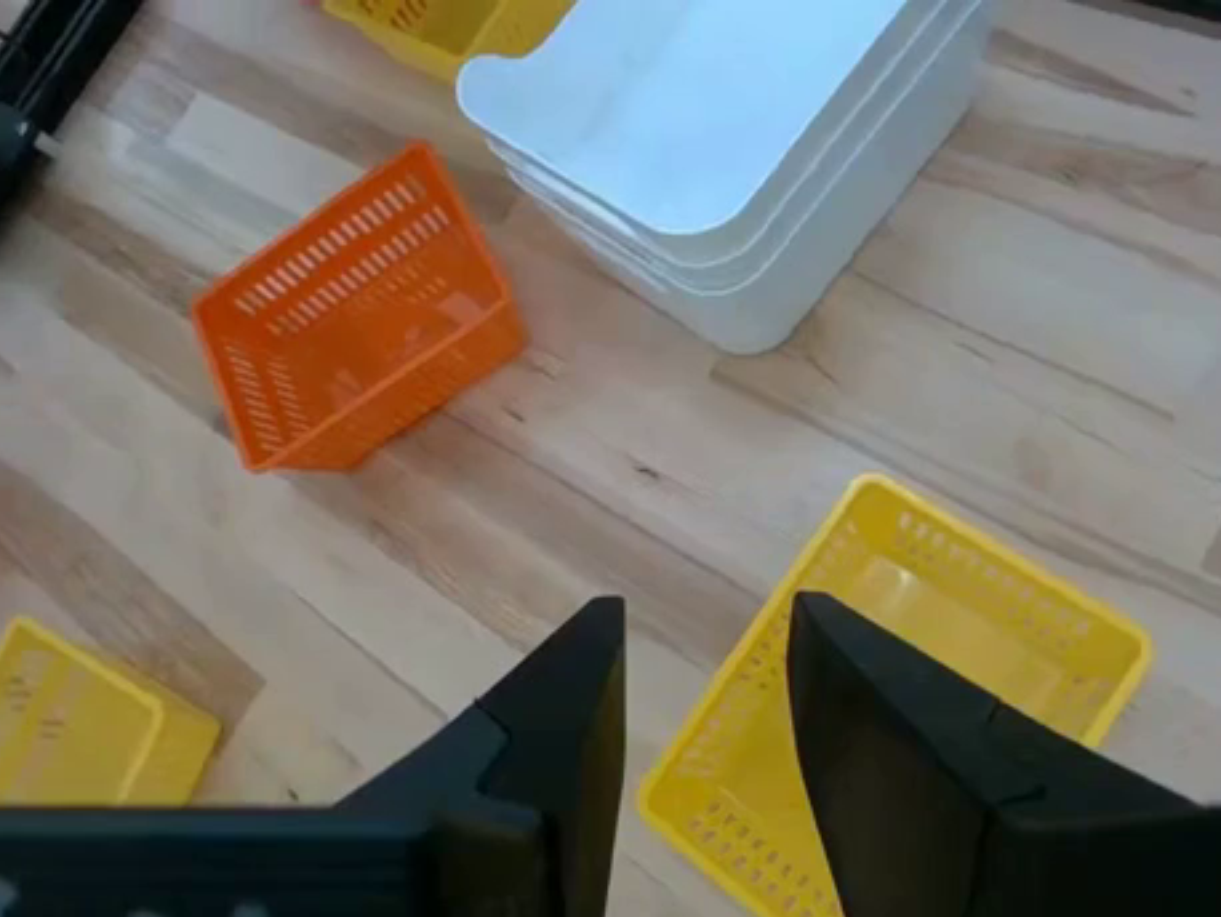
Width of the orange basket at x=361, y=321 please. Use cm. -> About 10.9 centimeters, judging by the image.
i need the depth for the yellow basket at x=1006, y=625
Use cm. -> Depth: 34.0 centimeters.
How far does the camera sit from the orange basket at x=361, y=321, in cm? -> Maybe 47.9 centimeters.
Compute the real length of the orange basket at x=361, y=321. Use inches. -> Best guess, 6.1 inches.
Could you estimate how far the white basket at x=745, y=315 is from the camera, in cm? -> 37.1 centimeters or so.
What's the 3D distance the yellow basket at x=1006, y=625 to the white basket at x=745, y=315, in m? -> Close to 0.163 meters.
